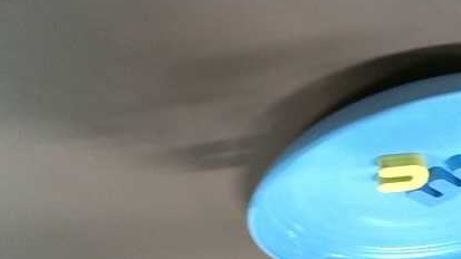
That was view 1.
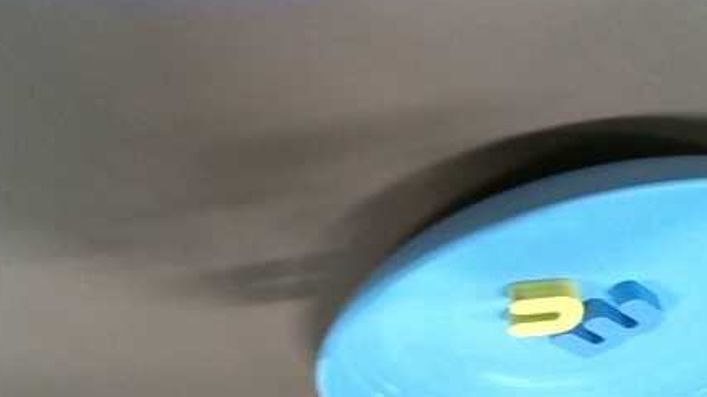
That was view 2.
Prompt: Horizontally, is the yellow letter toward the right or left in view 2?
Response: right

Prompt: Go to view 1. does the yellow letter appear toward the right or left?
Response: right

